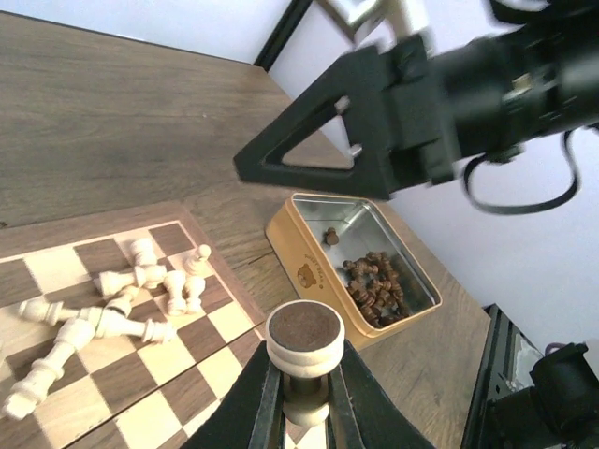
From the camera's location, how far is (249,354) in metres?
0.29

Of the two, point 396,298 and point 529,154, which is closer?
point 396,298

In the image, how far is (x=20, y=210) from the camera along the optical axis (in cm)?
28.1

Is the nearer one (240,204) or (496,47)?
(496,47)

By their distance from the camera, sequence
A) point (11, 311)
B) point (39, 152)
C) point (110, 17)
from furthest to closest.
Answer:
point (110, 17)
point (39, 152)
point (11, 311)

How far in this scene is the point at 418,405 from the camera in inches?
16.06

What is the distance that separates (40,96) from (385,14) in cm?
35.9

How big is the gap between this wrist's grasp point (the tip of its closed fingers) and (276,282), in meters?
0.31

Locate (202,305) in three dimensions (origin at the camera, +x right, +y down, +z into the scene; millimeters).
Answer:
(-81, 62, 293)

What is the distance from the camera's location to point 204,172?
450 mm

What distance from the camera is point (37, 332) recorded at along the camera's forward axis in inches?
8.39

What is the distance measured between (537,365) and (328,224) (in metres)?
0.31

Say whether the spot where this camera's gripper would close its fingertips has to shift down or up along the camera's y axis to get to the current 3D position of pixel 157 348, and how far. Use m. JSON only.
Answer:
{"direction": "down", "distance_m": 0.048}

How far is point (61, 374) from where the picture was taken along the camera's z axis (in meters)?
0.20

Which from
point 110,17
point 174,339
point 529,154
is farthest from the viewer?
point 529,154

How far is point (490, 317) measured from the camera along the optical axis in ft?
2.26

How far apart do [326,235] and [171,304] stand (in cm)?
28.5

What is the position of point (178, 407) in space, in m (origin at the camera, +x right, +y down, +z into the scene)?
(-0.080, 0.115, 0.232)

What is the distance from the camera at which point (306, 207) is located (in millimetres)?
480

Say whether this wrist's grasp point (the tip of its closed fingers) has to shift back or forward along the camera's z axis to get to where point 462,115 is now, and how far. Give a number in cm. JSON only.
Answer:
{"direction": "forward", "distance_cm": 7.4}

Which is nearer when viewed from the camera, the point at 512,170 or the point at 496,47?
the point at 496,47

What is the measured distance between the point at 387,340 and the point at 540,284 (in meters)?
0.41

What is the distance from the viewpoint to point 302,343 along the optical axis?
70 mm

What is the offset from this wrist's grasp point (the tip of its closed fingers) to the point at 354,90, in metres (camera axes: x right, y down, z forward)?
(0.021, -0.094, 0.063)

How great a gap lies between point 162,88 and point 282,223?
10.91 inches

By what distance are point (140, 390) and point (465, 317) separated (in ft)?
1.79

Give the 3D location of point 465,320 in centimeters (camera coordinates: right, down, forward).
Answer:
(27.2, 15.5, 61.1)
